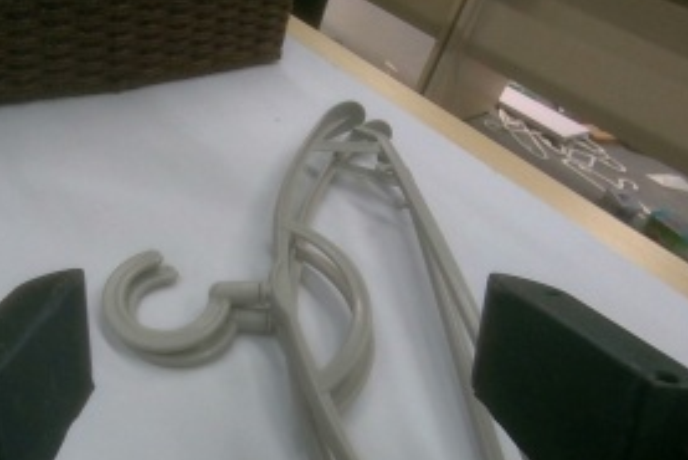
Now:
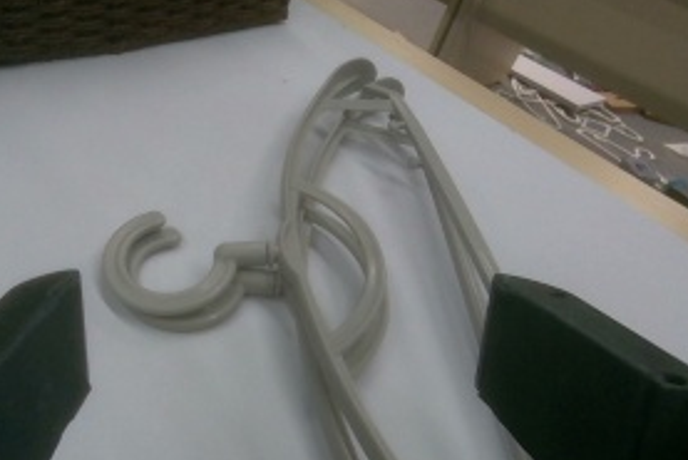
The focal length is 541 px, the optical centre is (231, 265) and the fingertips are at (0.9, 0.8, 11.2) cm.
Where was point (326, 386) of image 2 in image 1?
[313, 420]
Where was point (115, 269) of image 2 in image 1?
[114, 306]
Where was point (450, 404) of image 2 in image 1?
[432, 439]
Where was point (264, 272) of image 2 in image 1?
[256, 310]
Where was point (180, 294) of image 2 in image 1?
[176, 331]
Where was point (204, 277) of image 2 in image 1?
[200, 314]
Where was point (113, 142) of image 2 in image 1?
[112, 181]
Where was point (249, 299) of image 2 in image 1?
[242, 336]
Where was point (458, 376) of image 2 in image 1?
[439, 413]
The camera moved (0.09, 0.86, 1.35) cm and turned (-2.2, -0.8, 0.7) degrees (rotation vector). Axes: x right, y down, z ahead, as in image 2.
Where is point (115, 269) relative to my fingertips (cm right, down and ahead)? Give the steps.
In image 1: (114, 306)
Lens distortion: small
Corrected for the turn = (114, 306) rotated by (2.2, 0.8, -0.7) degrees = (123, 286)
Parallax in y = 286 − 269 = 17 px
Pixels from centre = 286 − 265 = 21 px
Depth = (focal length × move down − pixels from centre × move ahead) / parallax = (541 × 0.86 − 21 × 1.35) / 17 = (465.26 − 28.35) / 17 = 436.91 / 17 = 25.7 cm
Right of the camera = (x − centre x) × depth / focal length = (115 − 231) × 25.7 / 541 = -5.5 cm
Down from the camera = (y − centre y) × depth / focal length = (269 − 265) × 25.7 / 541 = 0.2 cm
From the fingertips = (right, down, depth) − fingertips = (-5.5, 0.2, 25.7) − (0.9, 0.8, 11.2) = (-6.4, -0.6, 14.5) cm
Between the fingers? no
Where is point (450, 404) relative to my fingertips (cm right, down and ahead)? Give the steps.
In image 1: (432, 439)
Lens distortion: small
Corrected for the turn = (432, 439) rotated by (2.2, 0.8, -0.7) degrees = (440, 415)
Parallax in y = 415 − 404 = 11 px
Pixels from centre = 415 − 265 = 150 px
Depth = (focal length × move down − pixels from centre × move ahead) / parallax = (541 × 0.86 − 150 × 1.35) / 11 = (465.26 − 202.5) / 11 = 262.76 / 11 = 23.9 cm
Right of the camera = (x − centre x) × depth / focal length = (450 − 231) × 23.9 / 541 = 9.7 cm
Down from the camera = (y − centre y) × depth / focal length = (404 − 265) × 23.9 / 541 = 6.1 cm
From the fingertips = (right, down, depth) − fingertips = (9.7, 6.1, 23.9) − (0.9, 0.8, 11.2) = (8.8, 5.3, 12.7) cm
Between the fingers? no
